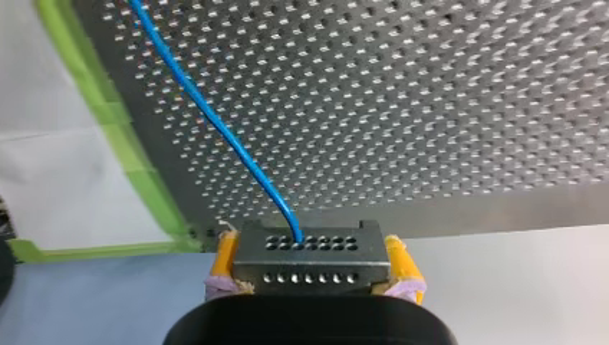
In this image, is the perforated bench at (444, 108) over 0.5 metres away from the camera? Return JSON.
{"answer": false}
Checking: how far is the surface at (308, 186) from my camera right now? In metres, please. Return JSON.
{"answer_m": 0.497}
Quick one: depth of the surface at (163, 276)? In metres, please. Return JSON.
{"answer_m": 0.756}
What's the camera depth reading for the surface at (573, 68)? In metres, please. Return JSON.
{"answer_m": 0.362}
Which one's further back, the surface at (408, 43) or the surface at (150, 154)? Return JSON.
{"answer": "surface at (150, 154)"}
